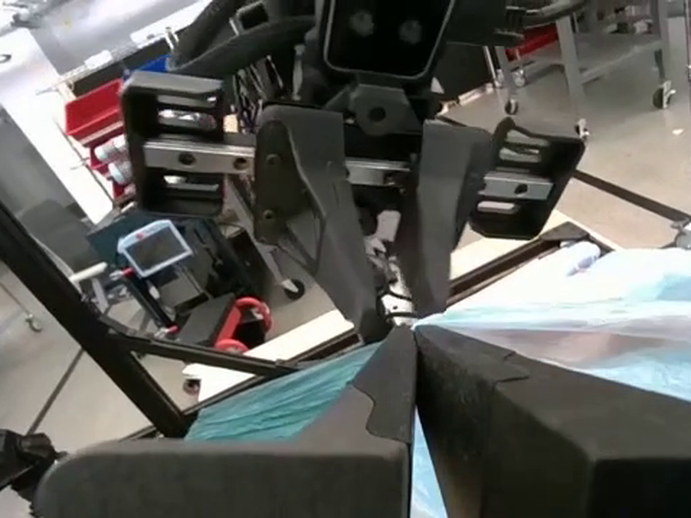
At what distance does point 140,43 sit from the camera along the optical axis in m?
4.021

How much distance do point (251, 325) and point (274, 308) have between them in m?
0.409

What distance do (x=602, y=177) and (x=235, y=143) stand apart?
276.7cm

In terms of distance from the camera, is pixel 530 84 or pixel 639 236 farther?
pixel 530 84

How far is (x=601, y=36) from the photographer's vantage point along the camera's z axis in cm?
334.3

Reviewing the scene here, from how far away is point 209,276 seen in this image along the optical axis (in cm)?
279.8

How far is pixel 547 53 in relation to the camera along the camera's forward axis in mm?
3805

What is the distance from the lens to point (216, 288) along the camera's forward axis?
9.155 ft

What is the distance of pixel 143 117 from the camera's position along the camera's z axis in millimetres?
176

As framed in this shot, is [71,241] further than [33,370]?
No

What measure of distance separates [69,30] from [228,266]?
9.213 feet

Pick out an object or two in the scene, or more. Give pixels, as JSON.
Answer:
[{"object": "film", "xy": [595, 311]}]

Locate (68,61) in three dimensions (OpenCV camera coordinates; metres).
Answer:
(-2.364, -1.693, 4.084)

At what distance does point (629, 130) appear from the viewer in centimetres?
282.2

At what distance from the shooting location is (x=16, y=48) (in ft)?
13.296

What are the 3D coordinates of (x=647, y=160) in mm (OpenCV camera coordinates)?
(1645, -538, 2449)

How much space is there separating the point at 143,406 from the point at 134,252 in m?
2.001

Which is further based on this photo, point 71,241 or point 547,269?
point 71,241
